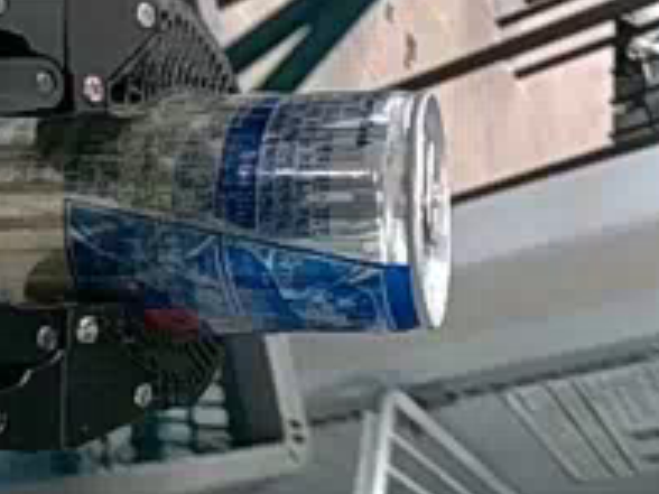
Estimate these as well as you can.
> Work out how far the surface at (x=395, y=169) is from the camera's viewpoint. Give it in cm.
14.7 cm.
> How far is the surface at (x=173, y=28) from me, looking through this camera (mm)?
169 mm.
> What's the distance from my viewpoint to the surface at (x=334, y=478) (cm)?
46.4 cm.
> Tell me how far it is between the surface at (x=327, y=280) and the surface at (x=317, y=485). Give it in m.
0.356 m.
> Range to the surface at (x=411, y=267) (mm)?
148 mm.
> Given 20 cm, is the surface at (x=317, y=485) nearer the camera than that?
No.
